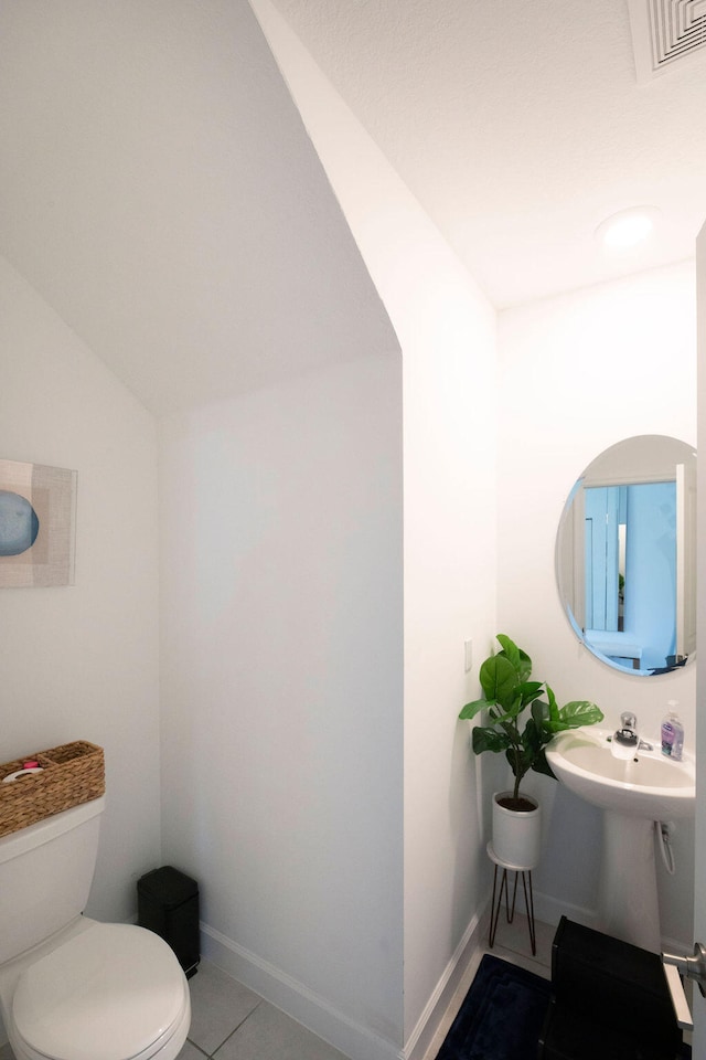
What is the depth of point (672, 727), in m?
1.705
